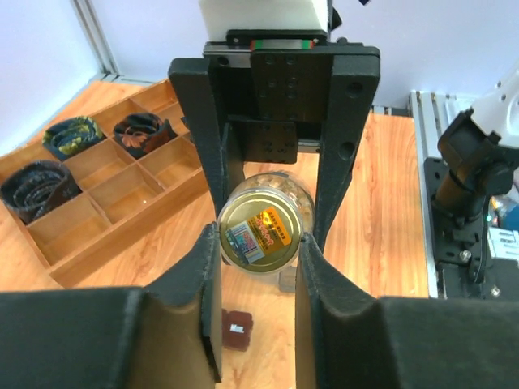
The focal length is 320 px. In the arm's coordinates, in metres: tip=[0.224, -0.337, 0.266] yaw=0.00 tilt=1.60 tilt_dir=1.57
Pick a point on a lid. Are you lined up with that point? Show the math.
Lid: pixel (260, 220)
Where the gripper would land, going straight down: (262, 236)
Offset right in the image ≈ 0.000 m
Offset up in the image ≈ 0.001 m
Image right, in the arm's axes = (cos(yaw), sin(yaw)) = (cos(0.00), sin(0.00)) = (1.000, 0.000)
Image up, in the arm's axes = (-sin(yaw), cos(yaw)) = (0.000, 1.000)
Move = offset right × image right + offset up × image up = 0.000 × (1.000, 0.000) + 0.001 × (0.000, 1.000) = (0.000, 0.001) m
New position = tip + move = (0.224, -0.337) + (0.000, 0.001) = (0.224, -0.336) m
Distance to move = √(0.000² + 0.001²) = 0.001 m
Lined up (within 0.02 m)? 0.001 < 0.02, so yes
